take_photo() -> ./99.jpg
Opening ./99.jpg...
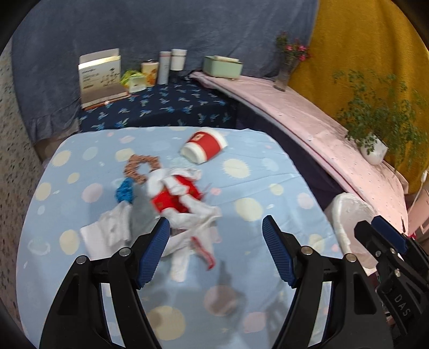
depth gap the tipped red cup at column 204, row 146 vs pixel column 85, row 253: 6.7 inches.
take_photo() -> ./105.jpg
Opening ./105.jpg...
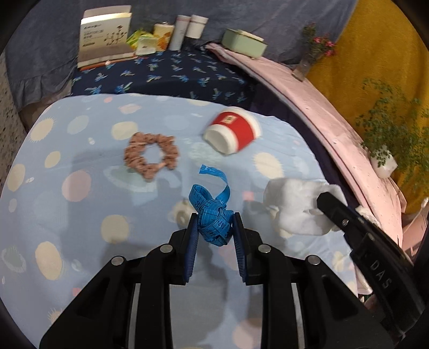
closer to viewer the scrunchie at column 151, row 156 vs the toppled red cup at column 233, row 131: The scrunchie.
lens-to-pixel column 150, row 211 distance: 6.9 inches.
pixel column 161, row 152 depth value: 8.7 inches.
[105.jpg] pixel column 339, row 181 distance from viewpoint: 19.7 inches.
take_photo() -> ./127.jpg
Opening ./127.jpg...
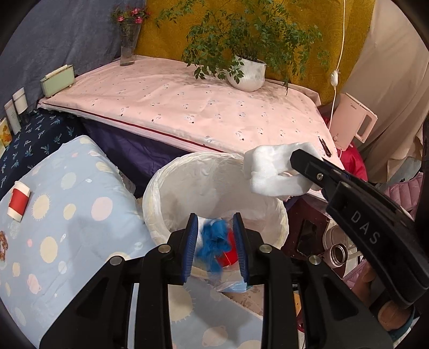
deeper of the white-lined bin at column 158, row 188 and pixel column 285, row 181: The white-lined bin at column 158, row 188.
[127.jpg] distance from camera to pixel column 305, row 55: 15.2 inches.
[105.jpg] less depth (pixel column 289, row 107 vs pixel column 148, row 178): Pixel column 148, row 178.
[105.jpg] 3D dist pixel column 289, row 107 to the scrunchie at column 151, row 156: 19.1 inches.
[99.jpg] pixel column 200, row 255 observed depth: 8.7 inches.
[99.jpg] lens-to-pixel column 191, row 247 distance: 8.8 inches.
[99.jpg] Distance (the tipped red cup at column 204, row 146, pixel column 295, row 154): 19.3 inches.
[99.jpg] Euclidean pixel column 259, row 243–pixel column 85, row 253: 11.3 inches.
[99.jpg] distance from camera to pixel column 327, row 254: 9.7 inches.
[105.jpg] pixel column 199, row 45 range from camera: 26.4 inches.
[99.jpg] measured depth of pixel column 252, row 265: 8.7 inches.
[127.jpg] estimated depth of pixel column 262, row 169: 5.5 inches.
